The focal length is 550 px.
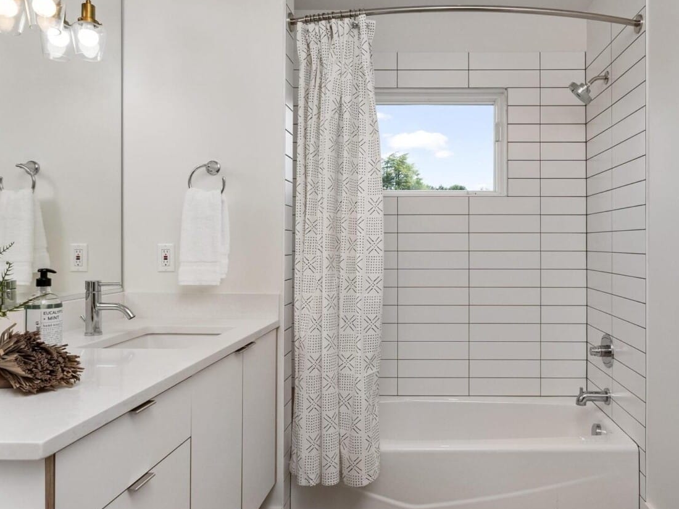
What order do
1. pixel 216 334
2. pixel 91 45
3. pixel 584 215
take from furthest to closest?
pixel 584 215
pixel 216 334
pixel 91 45

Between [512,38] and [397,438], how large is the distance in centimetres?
227

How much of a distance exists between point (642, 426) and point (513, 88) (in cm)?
183

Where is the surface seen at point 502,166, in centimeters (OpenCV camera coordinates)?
(92, -49, 299)

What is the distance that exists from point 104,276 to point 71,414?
1232mm

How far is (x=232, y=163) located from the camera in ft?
7.23

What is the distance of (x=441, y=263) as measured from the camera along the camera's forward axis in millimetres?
3004

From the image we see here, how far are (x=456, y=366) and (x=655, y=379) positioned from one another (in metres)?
1.17

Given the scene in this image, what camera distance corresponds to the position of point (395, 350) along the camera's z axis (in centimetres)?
306

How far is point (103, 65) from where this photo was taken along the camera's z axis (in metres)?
2.16

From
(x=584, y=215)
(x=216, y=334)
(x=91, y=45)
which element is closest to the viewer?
(x=91, y=45)

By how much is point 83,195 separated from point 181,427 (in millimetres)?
1047

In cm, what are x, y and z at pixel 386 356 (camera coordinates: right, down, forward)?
(27, 56, 306)

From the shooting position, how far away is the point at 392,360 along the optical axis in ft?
10.1

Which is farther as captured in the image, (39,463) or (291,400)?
(291,400)

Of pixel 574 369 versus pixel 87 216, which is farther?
pixel 574 369

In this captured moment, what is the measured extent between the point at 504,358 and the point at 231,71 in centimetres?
202

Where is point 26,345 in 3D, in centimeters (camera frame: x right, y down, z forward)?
(-62, 18, 119)

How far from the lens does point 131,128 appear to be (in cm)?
227

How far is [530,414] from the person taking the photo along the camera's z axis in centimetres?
289

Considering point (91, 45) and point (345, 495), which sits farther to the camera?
point (345, 495)

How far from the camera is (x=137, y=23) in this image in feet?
7.39

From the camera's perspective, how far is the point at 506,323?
2.98m
